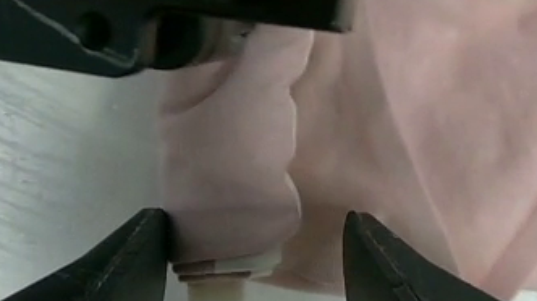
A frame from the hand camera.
Does the extended centerline of the gripper come within 3 cm of the pink cloth at (524, 114)? (yes/no) Answer: No.
Ignoring left-right and up-down, how far ahead of the fingers along the gripper's axis is the pink cloth at (524, 114) (cm)? Roughly is fine. Just the number. Answer: 3
